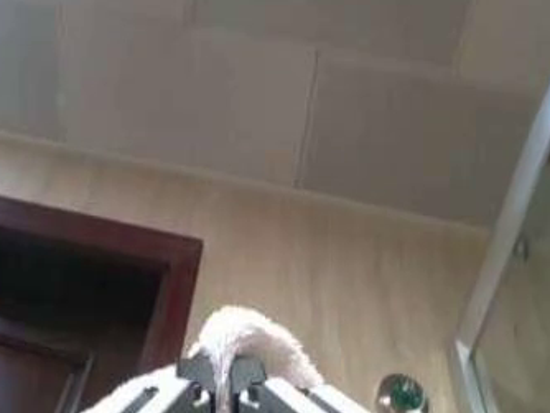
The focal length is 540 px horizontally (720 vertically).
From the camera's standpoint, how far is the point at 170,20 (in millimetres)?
1208

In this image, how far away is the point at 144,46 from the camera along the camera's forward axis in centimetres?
123.8

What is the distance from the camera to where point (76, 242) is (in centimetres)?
111.1

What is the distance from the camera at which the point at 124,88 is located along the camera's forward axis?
128.3 cm

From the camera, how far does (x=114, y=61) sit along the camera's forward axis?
1.25m

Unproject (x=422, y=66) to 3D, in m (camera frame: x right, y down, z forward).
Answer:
(0.317, -0.232, 1.237)

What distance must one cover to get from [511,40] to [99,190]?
37.63 inches

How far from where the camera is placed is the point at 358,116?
50.90 inches

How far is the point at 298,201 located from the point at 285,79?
247 millimetres

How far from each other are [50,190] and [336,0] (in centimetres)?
74.6

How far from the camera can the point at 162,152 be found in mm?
1353

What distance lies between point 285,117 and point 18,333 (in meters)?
0.71

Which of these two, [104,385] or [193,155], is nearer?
[104,385]

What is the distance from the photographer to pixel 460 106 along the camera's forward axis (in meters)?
1.27

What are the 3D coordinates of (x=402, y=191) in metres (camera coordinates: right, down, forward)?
(0.305, -0.028, 1.372)

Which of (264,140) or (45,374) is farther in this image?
(264,140)
